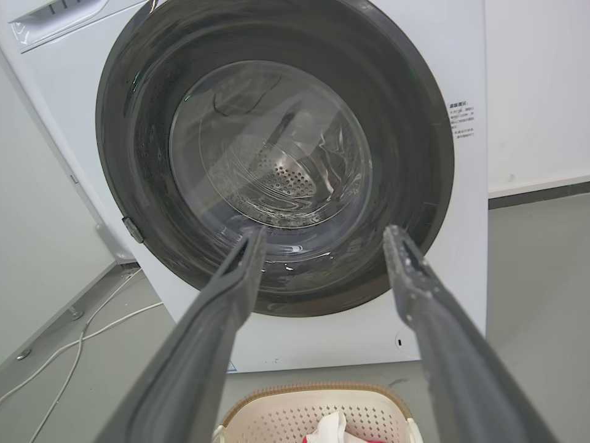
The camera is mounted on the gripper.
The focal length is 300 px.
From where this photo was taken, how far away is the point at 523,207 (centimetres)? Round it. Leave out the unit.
99
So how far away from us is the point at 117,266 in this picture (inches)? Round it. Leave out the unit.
57
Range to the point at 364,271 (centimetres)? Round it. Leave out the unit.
46
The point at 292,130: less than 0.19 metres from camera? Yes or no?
No.
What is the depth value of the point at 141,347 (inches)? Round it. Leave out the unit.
38
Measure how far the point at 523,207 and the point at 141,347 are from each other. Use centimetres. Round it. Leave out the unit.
134
